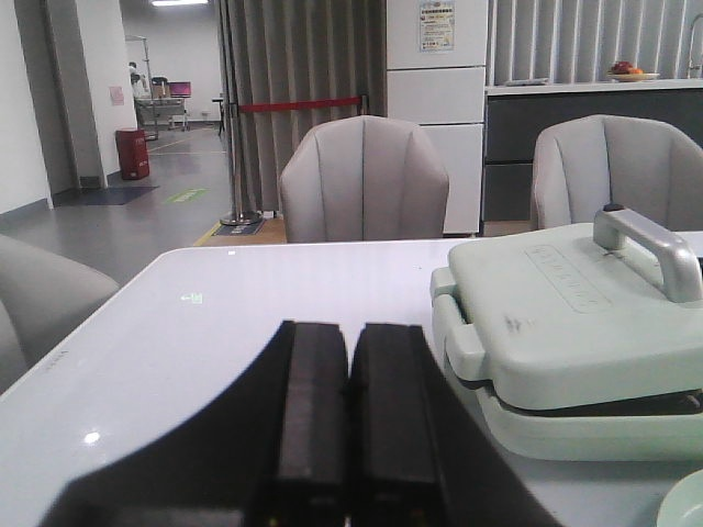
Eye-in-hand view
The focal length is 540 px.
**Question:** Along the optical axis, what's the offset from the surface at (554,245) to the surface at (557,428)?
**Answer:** -171 millimetres

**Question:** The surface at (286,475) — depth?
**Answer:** 70 millimetres

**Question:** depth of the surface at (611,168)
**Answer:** 1373 millimetres

